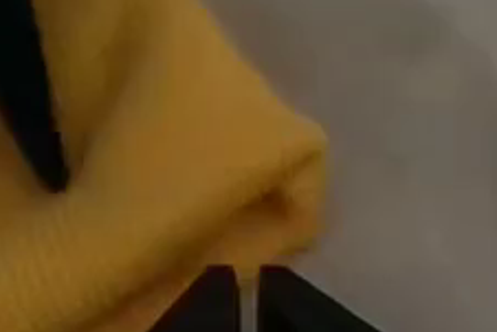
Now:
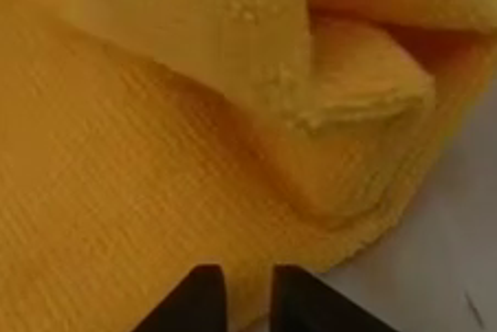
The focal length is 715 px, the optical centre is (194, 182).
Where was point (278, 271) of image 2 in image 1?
on the gripper
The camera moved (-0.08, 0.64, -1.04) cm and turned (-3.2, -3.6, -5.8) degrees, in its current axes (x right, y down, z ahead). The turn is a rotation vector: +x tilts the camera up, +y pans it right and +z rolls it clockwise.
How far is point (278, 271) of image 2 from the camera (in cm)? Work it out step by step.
Match in image 1: it moves with the camera, so can't triangulate
Estimated depth ≈ 10.5 cm
